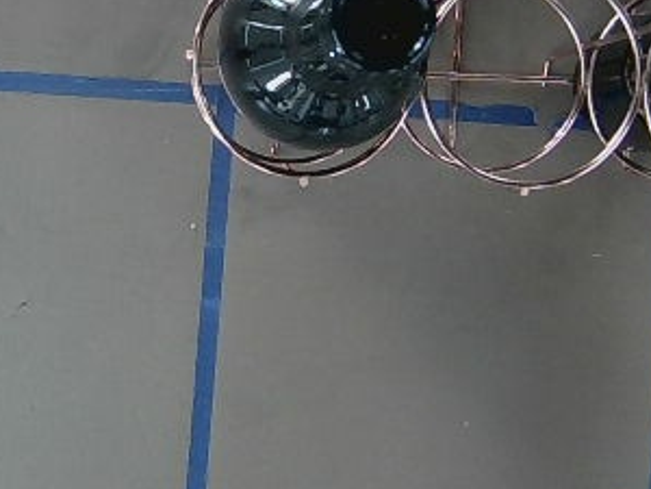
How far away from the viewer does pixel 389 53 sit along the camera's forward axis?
9.33 inches

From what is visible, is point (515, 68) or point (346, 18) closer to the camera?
point (346, 18)

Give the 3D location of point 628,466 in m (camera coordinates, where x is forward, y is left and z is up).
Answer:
(0.542, -0.154, -0.113)

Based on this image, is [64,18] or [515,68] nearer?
[64,18]

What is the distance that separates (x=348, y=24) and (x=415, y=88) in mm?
103

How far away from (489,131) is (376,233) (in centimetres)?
7.6

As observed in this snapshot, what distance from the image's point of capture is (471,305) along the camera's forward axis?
517 millimetres

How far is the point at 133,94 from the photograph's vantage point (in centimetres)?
47.9

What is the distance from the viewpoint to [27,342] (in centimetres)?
49.3

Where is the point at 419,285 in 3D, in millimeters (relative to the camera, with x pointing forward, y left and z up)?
(512, -47, -20)

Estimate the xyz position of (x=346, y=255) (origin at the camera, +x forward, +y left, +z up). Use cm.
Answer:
(50.5, -1.0, -0.5)

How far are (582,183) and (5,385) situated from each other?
1.000ft

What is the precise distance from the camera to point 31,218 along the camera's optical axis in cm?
48.3

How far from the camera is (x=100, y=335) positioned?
1.631 ft

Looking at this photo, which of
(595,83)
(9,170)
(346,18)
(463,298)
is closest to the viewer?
(346,18)

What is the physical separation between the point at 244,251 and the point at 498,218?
0.420ft

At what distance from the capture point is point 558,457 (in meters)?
0.54

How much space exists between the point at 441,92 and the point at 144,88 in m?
0.15

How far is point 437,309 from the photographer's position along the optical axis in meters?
0.52

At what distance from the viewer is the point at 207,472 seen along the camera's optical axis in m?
0.52

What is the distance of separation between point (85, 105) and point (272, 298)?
13.3 cm

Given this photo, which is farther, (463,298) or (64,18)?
(463,298)

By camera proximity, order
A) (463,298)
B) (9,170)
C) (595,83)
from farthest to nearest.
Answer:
(463,298)
(9,170)
(595,83)
